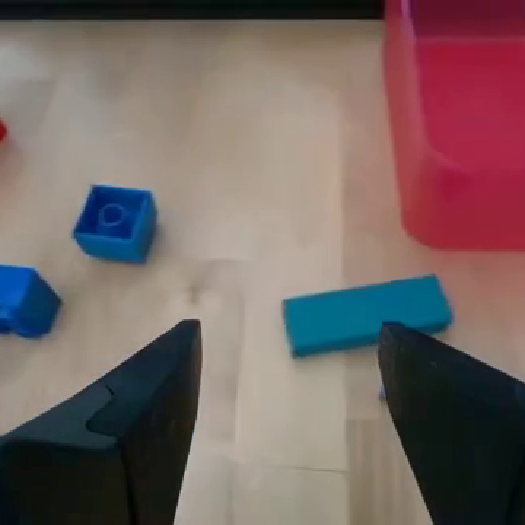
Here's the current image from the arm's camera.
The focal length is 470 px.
**If the camera were level and pointing due north, would the teal bar be toward the east or west?
(A) west (B) east**
B

**With x growing to the right, is centre_x minus the teal bar's x less than zero?
(A) no (B) yes**
B

